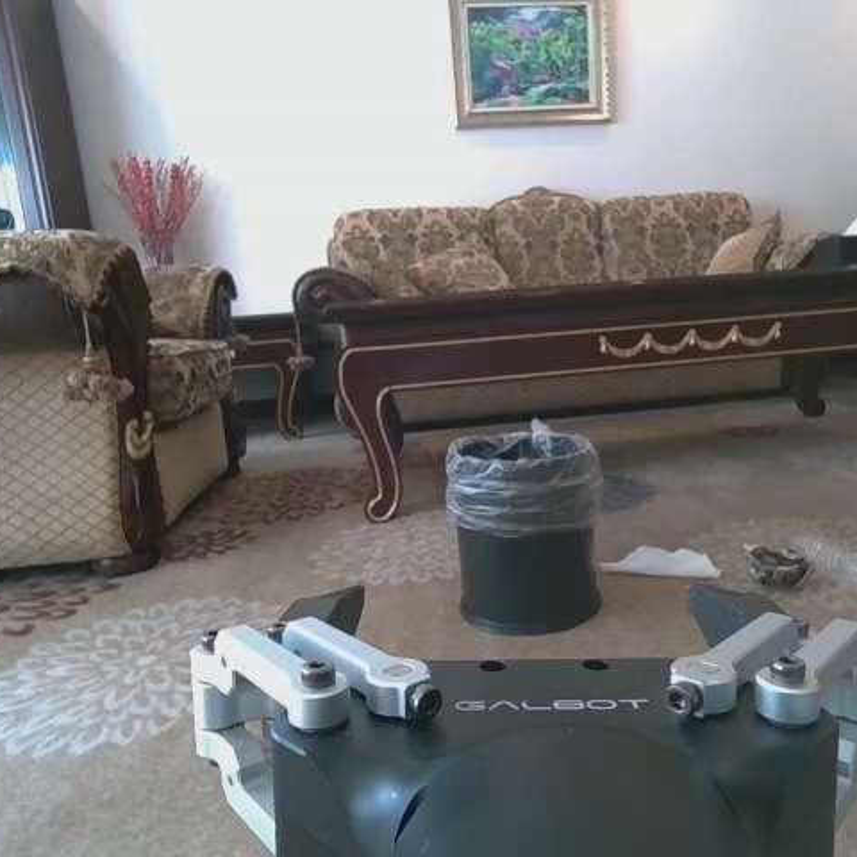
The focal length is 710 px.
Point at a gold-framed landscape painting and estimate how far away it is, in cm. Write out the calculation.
Position in the image: (531, 59)
Opposite edges: (454, 65), (609, 59)
Size in the image = √((609 − 454)² + (65 − 59)²) = 155 px
Actual size ≈ 77.7 cm
Distance = focal length × actual size / size in the image = 710 × 77.7 / 155 = 355.9 cm
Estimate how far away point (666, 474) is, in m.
1.868
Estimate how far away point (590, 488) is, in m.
1.028
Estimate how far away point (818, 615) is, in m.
0.981
